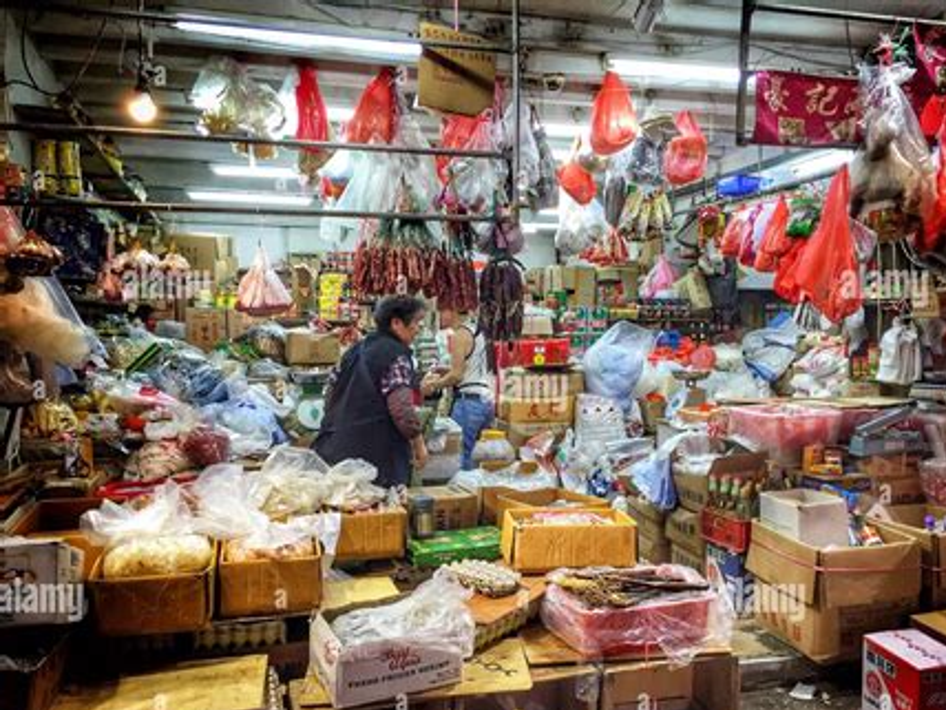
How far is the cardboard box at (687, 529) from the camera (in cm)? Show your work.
Edges: (684, 509), (685, 550)
Actual span ≈ 26.3 cm
Apparent span = √((685 - 684)² + (550 - 509)²) = 41 px
Focal length ≈ 750 px
Depth = focal length × actual span / apparent span = 750 × 26.3 / 41 = 481.1 cm
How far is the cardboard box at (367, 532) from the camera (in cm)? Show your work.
Edges: (338, 536), (407, 536)
Actual span ≈ 29.8 cm
Apparent span = 407 - 338 = 69 px
Depth = focal length × actual span / apparent span = 750 × 29.8 / 69 = 323.9 cm
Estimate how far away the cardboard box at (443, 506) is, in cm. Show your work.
Edges: (408, 510), (480, 504)
Actual span ≈ 36.6 cm
Apparent span = √((480 - 408)² + (510 - 504)²) = 72 px
Depth = focal length × actual span / apparent span = 750 × 36.6 / 72 = 381.2 cm
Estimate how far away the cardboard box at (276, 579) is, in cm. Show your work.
Edges: (216, 579), (324, 579)
Actual span ≈ 36.7 cm
Apparent span = 324 - 216 = 108 px
Depth = focal length × actual span / apparent span = 750 × 36.7 / 108 = 254.9 cm
